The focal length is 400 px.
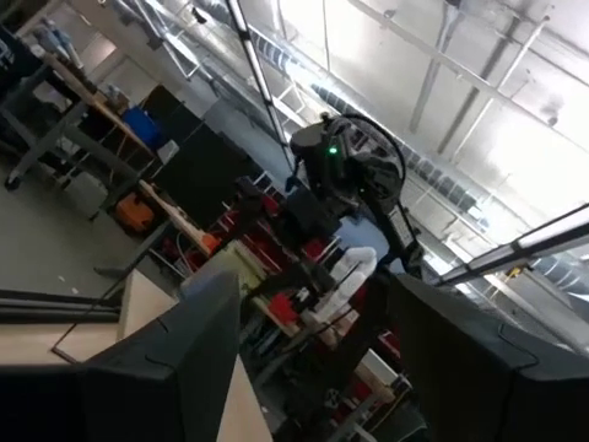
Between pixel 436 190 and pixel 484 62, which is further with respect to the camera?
pixel 436 190

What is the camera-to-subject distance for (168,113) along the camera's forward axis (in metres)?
4.08

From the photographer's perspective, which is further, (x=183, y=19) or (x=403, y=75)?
(x=183, y=19)

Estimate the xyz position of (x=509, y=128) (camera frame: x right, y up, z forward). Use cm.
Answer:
(175.5, 75.5, 327.0)

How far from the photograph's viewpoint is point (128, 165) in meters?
3.99

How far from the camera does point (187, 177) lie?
12.374 feet

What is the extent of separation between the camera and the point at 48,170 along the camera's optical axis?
13.643 feet

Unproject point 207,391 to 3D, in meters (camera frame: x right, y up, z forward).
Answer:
(-0.016, -0.032, 0.074)

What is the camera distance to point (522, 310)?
14.041 feet

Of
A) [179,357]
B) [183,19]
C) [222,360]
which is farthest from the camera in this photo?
[183,19]

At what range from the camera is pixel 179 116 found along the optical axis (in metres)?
4.09

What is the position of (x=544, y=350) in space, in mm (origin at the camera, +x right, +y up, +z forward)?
(41, -21, 66)

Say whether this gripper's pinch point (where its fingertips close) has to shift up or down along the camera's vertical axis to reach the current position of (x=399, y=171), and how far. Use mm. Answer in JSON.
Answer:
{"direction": "up", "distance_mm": 88}

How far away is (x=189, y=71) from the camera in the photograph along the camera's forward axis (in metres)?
5.17

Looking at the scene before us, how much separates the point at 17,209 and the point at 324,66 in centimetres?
327.9

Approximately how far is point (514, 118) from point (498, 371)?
364.5 centimetres

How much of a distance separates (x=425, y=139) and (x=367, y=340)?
150.26 inches

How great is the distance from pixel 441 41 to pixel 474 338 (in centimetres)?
350.1

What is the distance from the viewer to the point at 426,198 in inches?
181.51

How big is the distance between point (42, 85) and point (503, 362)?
14.778 ft

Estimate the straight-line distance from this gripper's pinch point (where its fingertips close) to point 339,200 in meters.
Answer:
0.39

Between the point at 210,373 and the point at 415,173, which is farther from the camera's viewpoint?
the point at 415,173

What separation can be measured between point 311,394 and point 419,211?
162.02 inches

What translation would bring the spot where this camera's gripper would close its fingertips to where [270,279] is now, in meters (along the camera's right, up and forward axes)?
(-0.036, -0.050, 0.368)

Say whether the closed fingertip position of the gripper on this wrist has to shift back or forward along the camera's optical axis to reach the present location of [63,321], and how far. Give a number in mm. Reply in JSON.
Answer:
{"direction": "forward", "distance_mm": 446}

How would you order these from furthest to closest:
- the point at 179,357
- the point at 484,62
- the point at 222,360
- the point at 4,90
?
the point at 4,90
the point at 484,62
the point at 222,360
the point at 179,357

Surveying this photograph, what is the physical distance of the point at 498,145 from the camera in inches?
137.34
